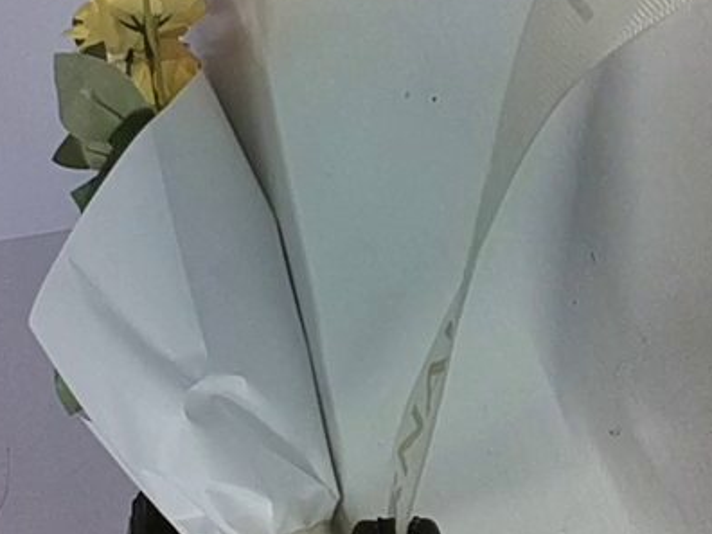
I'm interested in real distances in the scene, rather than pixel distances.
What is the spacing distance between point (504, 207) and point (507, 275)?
1.6 cm

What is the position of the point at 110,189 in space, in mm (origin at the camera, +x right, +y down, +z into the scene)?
(-98, -30, 234)

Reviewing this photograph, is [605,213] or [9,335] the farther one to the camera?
[9,335]

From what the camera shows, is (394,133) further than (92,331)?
No

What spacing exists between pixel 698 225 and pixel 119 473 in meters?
0.826

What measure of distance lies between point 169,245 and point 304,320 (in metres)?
0.065

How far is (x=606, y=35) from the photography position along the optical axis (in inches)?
3.81

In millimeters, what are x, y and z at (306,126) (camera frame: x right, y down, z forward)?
(-19, -53, 230)

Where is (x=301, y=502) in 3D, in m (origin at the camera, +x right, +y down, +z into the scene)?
(-0.025, 0.103, 0.258)

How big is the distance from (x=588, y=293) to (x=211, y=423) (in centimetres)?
17.8

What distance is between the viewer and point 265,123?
0.891 ft

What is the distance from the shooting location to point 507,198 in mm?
133

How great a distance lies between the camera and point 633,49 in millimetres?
94

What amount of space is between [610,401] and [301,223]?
0.528ft

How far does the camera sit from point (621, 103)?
0.326 ft

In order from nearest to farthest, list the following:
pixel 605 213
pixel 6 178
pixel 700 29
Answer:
pixel 700 29 → pixel 605 213 → pixel 6 178

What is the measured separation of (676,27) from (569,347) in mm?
67

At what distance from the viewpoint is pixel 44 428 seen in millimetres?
760

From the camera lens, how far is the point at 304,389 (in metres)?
0.263

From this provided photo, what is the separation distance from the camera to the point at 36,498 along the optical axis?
2.339 ft

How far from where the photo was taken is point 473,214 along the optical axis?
0.146 m

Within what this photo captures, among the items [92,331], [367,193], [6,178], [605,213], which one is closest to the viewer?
[605,213]

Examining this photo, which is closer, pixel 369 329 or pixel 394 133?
pixel 394 133
